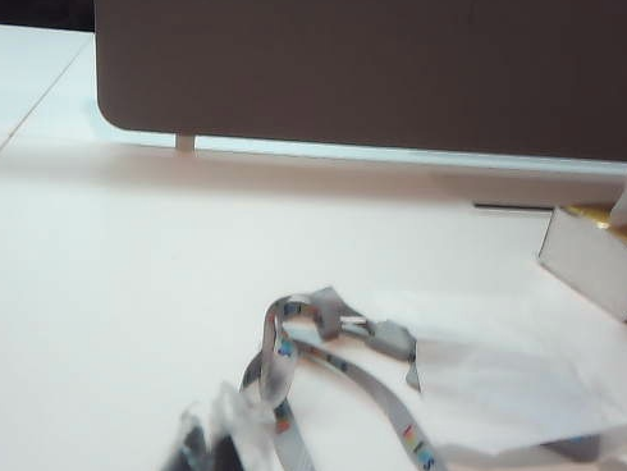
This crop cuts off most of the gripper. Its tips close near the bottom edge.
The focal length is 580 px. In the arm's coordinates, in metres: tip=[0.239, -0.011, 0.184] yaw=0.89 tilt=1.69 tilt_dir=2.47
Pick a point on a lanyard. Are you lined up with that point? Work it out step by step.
Lanyard: at (399, 415)
Spot straight below the gripper: below the picture
Offset right in the picture: about 0.095 m
Offset up in the picture: about 0.188 m
Picture right, in the arm's axes = (cos(yaw), sin(yaw)) = (cos(0.89), sin(0.89)) = (0.629, 0.777)
Picture up, in the arm's axes = (-sin(yaw), cos(yaw)) = (-0.777, 0.629)
Move = offset right * picture right + offset up * picture up = 0.095 * (0.629, 0.777) + 0.188 * (-0.777, 0.629) = (-0.086, 0.192) m
Target = tip + move = (0.239, -0.011) + (-0.086, 0.192) = (0.153, 0.181) m
Length of the move = sqrt((-0.086)^2 + 0.192^2) = 0.210 m
Lined up (within 0.02 m)? 0.210 >= 0.02, so no
